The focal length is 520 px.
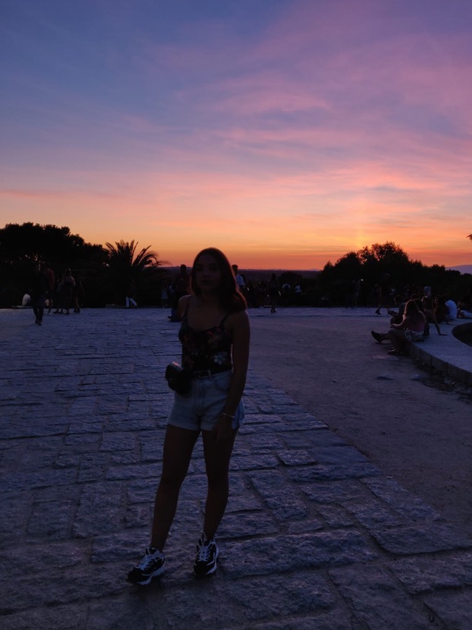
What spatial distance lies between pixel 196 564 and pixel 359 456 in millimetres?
2381

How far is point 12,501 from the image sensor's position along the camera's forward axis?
3.87 meters

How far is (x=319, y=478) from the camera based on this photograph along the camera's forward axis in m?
4.29

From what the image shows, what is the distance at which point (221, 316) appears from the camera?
2875 millimetres

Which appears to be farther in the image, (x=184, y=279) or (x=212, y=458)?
(x=184, y=279)

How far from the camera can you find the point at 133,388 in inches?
297

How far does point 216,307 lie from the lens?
2.91 m

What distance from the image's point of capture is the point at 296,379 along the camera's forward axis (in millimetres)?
8586

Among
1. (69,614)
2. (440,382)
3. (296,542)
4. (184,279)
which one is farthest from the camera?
(184,279)

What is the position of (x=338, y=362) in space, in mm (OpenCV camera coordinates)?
(2010, 927, 10314)

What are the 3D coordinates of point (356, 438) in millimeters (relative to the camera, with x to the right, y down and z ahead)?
(1276, 1305, 5544)

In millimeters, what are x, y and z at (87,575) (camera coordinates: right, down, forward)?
(-823, 1448, 2913)

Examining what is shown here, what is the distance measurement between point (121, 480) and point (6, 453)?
4.38 ft

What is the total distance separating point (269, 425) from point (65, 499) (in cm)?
253

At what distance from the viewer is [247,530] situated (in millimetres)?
3435

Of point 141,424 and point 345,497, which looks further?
point 141,424

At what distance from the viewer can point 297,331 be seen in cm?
1538

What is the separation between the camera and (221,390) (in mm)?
2834

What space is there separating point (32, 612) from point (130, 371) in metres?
6.24

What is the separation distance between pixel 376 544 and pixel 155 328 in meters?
12.8

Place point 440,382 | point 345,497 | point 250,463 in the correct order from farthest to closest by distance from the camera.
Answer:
1. point 440,382
2. point 250,463
3. point 345,497

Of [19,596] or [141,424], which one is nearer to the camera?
[19,596]

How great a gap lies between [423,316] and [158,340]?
6.21 m
